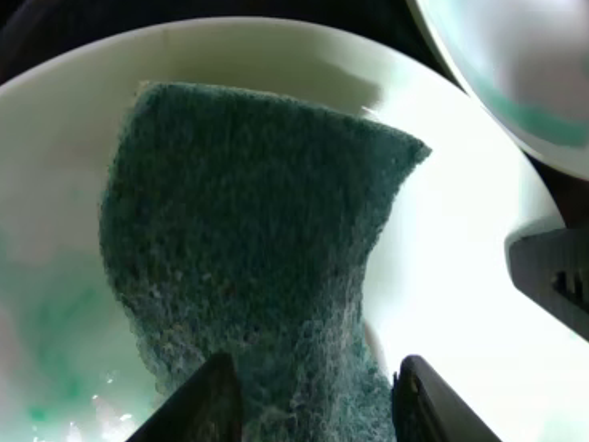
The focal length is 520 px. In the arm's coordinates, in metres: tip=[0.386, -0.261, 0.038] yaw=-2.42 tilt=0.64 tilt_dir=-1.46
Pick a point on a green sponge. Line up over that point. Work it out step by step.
Green sponge: pixel (252, 261)
Spot straight below the gripper: (268, 350)
Offset right in the picture ≈ -0.005 m
Offset up in the picture ≈ 0.020 m
Picture right, in the arm's axes = (cos(yaw), sin(yaw)) = (cos(-2.42), sin(-2.42)) = (-0.751, -0.661)
Picture up, in the arm's axes = (-sin(yaw), cos(yaw)) = (0.661, -0.751)
Move = offset right × picture right + offset up × picture up = -0.005 × (-0.751, -0.661) + 0.020 × (0.661, -0.751) = (0.017, -0.012) m
Goal = tip + move = (0.386, -0.261) + (0.017, -0.012) = (0.403, -0.273) m
Length of the move = √(0.017² + (-0.012)²) = 0.021 m
Lined up to begin with (within 0.02 m)? 0.021 ≥ 0.02, so no
